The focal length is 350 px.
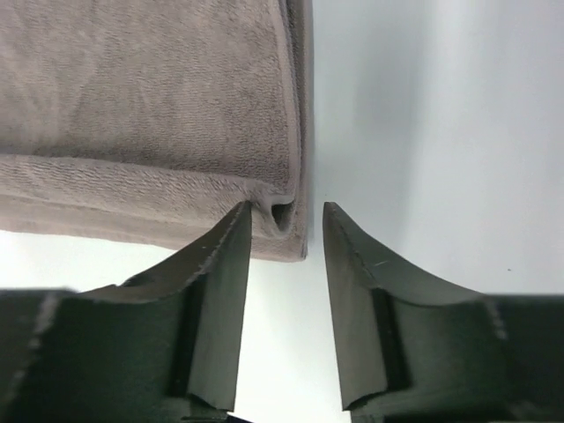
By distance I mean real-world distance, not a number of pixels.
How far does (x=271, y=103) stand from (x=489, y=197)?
0.402 feet

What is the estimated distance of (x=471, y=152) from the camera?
16.8 centimetres

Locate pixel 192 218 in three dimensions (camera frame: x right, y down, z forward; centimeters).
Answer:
(-4.9, 0.3, 17.6)

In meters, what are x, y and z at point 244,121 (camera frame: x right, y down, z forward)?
(-0.023, -0.051, 0.186)

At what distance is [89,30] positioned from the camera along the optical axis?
0.197 metres

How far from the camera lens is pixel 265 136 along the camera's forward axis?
0.608 feet

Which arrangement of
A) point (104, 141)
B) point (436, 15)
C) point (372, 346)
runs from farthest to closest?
point (104, 141) > point (436, 15) > point (372, 346)

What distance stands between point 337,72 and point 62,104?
6.77 inches

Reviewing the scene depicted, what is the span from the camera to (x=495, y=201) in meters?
0.167

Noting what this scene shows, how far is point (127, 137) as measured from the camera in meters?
0.204

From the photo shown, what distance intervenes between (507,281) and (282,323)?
0.436 feet

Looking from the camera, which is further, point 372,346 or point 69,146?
point 69,146

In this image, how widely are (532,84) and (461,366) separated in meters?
0.169

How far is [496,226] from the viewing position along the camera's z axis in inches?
6.63

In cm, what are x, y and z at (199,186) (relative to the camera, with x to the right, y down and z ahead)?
(-4.3, -1.4, 17.0)

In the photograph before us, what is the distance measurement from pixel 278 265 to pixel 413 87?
0.130 metres

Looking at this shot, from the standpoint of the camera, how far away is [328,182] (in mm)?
199

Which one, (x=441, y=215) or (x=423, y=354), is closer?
(x=423, y=354)

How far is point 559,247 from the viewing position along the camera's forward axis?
0.522 feet

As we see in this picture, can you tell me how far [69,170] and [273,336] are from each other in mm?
159

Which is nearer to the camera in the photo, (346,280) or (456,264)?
(346,280)

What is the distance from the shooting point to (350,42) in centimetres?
18.4

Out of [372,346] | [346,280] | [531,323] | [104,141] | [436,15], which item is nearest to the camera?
[531,323]
